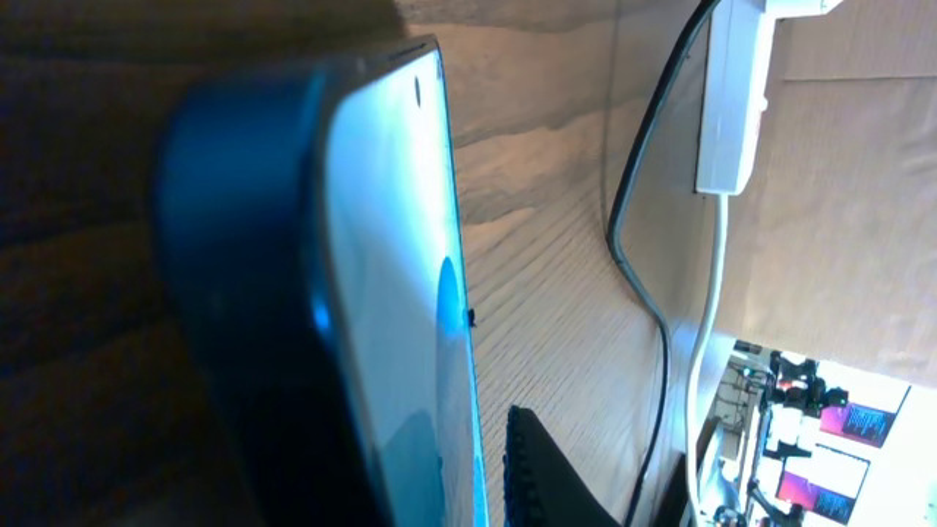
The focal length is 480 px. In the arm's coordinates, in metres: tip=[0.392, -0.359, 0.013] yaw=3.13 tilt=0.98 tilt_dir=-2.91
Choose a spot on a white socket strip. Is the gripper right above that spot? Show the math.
White socket strip: pixel (732, 103)
Spot straight below the gripper: (396, 402)
Error right in the image ≈ 0.252 m
Error up in the image ≈ 0.081 m
Image right, in the arm's axes = (cos(yaw), sin(yaw)) = (cos(3.13), sin(3.13)) = (-1.000, 0.012)
Image up, in the arm's axes = (-sin(yaw), cos(yaw)) = (-0.012, -1.000)
Move = error right × image right + error up × image up = 0.252 × (-1.000, 0.012) + 0.081 × (-0.012, -1.000) = (-0.253, -0.078) m
New position = tip + move = (0.392, -0.359) + (-0.253, -0.078) = (0.139, -0.437) m
Distance to move = √((-0.253)² + (-0.078)²) = 0.265 m
Lined up (within 0.02 m)? 0.265 ≥ 0.02, so no
